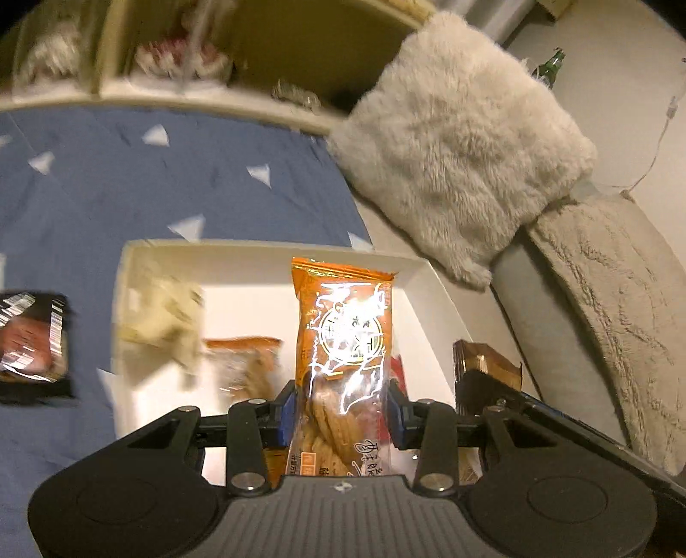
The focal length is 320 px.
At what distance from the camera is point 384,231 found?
18.63 inches

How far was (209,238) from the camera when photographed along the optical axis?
0.960 feet

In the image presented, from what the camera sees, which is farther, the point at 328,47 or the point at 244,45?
the point at 328,47

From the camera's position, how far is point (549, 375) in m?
0.441

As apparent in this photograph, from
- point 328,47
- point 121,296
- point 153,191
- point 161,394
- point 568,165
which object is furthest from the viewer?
point 328,47

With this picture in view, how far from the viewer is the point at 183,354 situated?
20.9 cm

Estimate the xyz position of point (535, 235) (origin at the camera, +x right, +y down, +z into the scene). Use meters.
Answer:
(0.330, -0.133, 0.464)

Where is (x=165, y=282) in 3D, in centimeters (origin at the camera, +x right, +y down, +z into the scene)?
(-12.7, -2.2, 20.5)

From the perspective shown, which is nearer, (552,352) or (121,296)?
(121,296)

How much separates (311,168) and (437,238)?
0.211 m

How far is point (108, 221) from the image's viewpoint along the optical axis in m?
0.240

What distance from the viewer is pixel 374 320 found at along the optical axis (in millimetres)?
148

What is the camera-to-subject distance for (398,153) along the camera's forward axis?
41.1 centimetres

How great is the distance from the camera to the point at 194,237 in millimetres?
285

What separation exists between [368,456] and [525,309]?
0.477 m

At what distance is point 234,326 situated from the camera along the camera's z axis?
0.262 metres

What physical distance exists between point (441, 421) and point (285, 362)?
19.4 centimetres

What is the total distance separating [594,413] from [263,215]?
0.556 meters

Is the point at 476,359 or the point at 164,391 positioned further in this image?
the point at 164,391

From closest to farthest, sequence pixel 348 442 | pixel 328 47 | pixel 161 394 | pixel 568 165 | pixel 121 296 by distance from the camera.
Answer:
1. pixel 348 442
2. pixel 121 296
3. pixel 161 394
4. pixel 568 165
5. pixel 328 47

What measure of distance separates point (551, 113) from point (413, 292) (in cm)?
36.7

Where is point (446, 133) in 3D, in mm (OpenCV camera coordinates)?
(143, -247, 374)

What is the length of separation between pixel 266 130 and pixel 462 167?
11.75 inches
